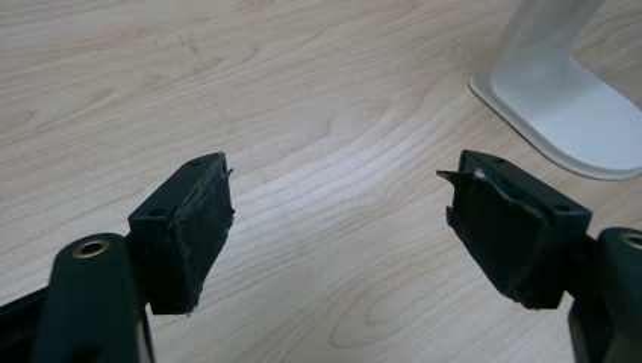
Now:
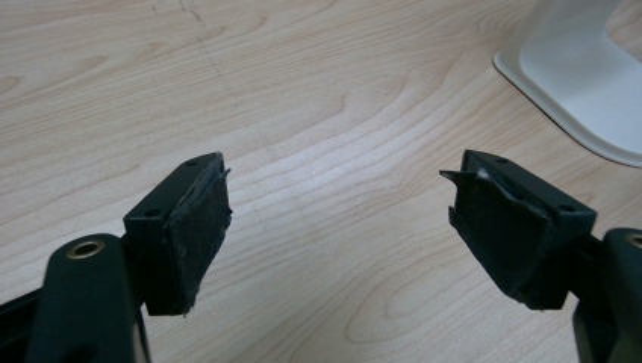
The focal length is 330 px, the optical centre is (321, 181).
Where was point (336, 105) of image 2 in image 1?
[323, 128]
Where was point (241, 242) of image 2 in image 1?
[235, 258]
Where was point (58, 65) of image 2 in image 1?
[68, 99]
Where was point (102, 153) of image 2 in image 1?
[109, 179]
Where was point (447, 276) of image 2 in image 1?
[424, 284]
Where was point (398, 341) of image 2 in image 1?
[379, 345]
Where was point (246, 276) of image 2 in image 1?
[240, 288]
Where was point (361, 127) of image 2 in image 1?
[345, 149]
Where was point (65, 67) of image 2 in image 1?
[75, 100]
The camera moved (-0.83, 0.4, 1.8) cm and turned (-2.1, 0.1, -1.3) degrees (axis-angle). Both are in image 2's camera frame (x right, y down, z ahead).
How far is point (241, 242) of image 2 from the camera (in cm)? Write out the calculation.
Same point in image 1: (235, 258)
Lens distortion: small
With the camera's turn undone = (235, 258) rotated by (2.1, -0.1, 1.3) degrees = (233, 243)
Shift in x = 233 - 241 = -8 px, too small to triangulate
Depth ≈ 16.5 cm
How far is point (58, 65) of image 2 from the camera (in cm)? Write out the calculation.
Same point in image 1: (68, 99)
Lens distortion: small
With the camera's turn undone = (68, 99) rotated by (2.1, -0.1, 1.3) degrees = (67, 80)
Shift in y = 80 - 65 = 15 px
Pixels from centre = 80 - 181 = -101 px
Depth = (focal length · move down - pixels from centre · move ahead) / shift = (330 · 0.4 - (-101) · 1.8) / 15 = (132 - (-181.8)) / 15 = 313.8 / 15 = 20.9 cm
